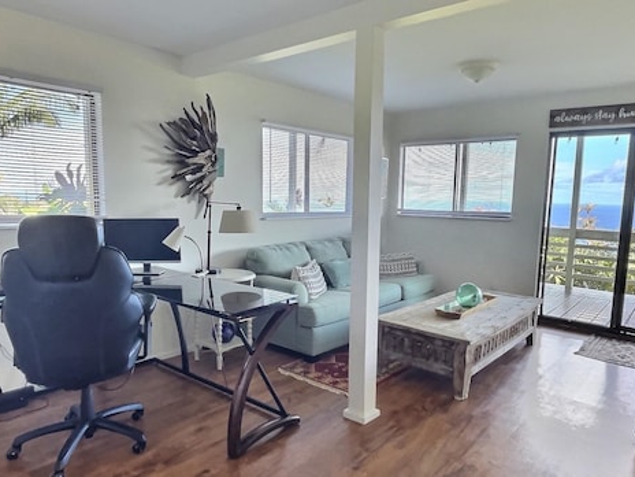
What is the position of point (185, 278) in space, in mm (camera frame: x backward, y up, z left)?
(-3139, -278, 906)

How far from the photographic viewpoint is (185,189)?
12.0ft

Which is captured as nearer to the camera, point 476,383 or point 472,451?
point 472,451

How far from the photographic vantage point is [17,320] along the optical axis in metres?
2.07

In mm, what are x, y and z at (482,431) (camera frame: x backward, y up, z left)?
(-2552, -1106, -950)

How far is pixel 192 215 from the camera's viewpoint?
373cm

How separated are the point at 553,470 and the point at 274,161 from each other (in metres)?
3.30

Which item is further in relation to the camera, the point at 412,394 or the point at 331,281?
the point at 331,281

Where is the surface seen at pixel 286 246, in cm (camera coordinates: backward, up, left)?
(-437, -7, 29)

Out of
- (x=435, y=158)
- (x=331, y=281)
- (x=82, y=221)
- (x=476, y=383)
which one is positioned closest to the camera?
(x=82, y=221)

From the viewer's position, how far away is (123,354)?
2.24 meters

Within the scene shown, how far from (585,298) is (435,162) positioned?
2.26 metres

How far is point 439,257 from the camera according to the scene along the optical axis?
5537 mm

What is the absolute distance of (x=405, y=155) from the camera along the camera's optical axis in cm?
583

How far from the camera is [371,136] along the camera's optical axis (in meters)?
2.50

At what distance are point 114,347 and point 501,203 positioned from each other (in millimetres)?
4275

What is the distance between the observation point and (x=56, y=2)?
101 inches

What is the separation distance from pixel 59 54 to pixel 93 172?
0.76 metres

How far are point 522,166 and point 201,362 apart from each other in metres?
3.80

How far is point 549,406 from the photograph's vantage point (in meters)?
2.85

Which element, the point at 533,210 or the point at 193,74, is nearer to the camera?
the point at 193,74

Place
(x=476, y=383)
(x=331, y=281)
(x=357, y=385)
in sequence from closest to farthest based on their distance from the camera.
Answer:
(x=357, y=385) < (x=476, y=383) < (x=331, y=281)

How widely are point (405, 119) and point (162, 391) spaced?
14.1 ft
